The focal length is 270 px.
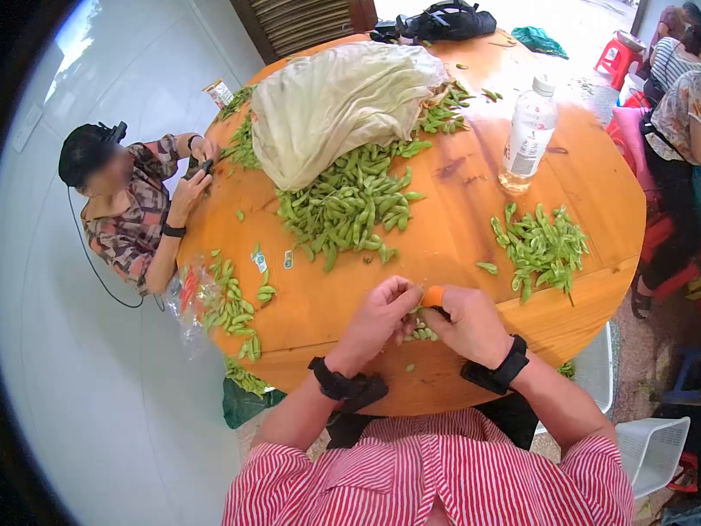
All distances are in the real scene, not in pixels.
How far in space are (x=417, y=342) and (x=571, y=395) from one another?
226 millimetres

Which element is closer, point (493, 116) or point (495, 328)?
point (495, 328)

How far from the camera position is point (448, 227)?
405mm

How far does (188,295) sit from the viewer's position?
1.466 ft

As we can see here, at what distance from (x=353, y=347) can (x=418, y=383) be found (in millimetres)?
125

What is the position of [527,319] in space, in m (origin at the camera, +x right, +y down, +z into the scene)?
(0.253, 0.084, 0.323)

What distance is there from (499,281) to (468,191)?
0.537ft

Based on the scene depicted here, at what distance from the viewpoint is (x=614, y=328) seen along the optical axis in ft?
2.54

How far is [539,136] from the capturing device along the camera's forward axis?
0.849ft

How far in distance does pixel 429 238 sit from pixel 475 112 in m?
0.32

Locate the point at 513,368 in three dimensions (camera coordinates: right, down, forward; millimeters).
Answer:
(176, 120, 241)

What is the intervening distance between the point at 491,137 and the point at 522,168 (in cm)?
15.6

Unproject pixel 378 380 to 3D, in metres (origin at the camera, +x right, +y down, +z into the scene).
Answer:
(0.035, 0.165, 0.353)

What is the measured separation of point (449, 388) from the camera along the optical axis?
0.34m

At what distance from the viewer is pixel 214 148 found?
575 mm

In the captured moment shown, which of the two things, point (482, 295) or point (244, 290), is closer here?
point (482, 295)

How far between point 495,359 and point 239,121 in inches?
34.16

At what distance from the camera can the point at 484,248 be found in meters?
0.38

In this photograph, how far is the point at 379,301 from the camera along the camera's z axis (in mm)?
324

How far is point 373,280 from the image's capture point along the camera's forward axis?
413 millimetres
